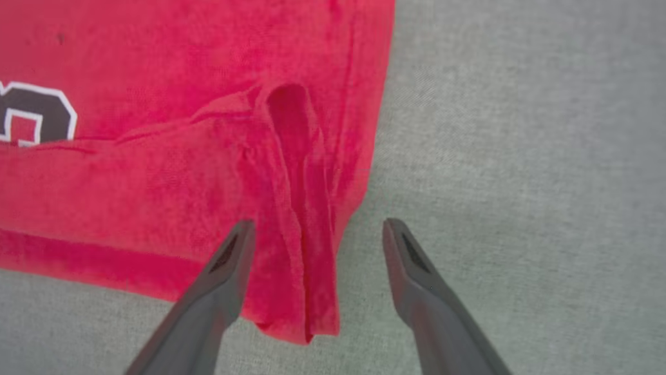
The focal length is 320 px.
The surface at [388, 327] lies at a distance from the surface at [60, 267] of about 16.2 cm.
The actual distance between the surface at [149, 158] and the surface at [450, 73] is close to 14.1 cm.
From where the picture was taken, the surface at [60, 267] is about 14.8 cm away.
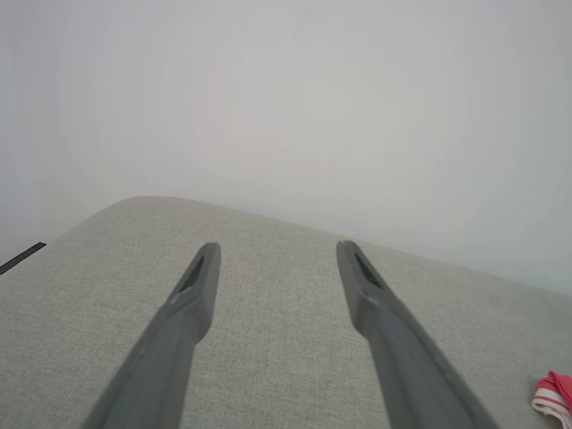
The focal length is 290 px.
The surface at [566, 378] lies at a distance from the surface at [285, 211] of about 49.6 cm.
The actual distance between the surface at [361, 154] and the surface at [537, 61] is close to 32.9 cm.
From where the picture was taken, the surface at [361, 154] is about 58.3 cm away.
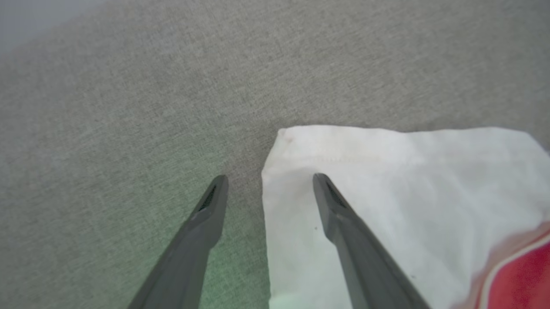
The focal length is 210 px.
The surface at [477, 287] lies at a distance from the surface at [102, 168] of about 20.4 cm.
The actual distance between the surface at [246, 300] and the surface at [373, 161] is close to 10.1 cm.
From where the picture was taken, the surface at [373, 161] is about 11.0 cm away.
